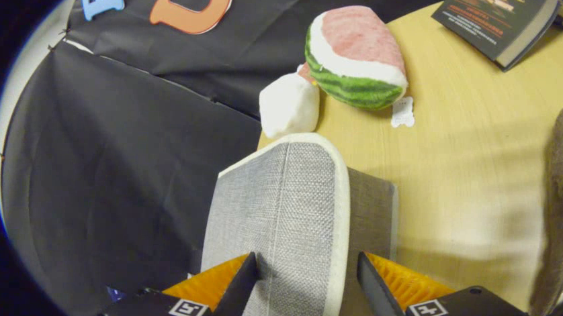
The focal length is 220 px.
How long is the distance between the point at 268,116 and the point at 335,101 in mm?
141

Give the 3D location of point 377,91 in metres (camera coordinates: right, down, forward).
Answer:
(0.117, -0.097, 0.238)

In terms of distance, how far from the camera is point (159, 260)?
33.99 inches

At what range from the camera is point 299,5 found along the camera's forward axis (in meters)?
0.459

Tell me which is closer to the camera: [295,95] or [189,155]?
[295,95]

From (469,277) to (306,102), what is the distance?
399 millimetres

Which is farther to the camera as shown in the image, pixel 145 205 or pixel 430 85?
pixel 145 205

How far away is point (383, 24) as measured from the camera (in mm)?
268

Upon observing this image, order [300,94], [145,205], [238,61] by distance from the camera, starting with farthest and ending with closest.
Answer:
[145,205] > [238,61] > [300,94]

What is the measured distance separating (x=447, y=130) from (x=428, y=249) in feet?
0.543

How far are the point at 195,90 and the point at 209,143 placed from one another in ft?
0.986

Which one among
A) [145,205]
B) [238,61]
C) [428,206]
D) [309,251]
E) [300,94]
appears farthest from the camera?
[145,205]

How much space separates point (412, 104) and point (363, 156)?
0.385ft

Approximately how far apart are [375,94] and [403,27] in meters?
0.284

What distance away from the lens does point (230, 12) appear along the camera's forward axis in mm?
517

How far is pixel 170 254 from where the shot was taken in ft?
2.970

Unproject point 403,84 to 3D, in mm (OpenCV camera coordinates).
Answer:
(145, -107, 220)

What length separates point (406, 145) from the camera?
9.84 inches

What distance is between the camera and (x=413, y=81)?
0.900 ft

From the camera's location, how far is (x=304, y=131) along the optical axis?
42.4 cm

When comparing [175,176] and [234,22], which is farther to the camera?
[175,176]

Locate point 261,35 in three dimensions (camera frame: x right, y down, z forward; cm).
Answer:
(-8.3, -45.6, 59.9)

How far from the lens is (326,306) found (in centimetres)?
8.9
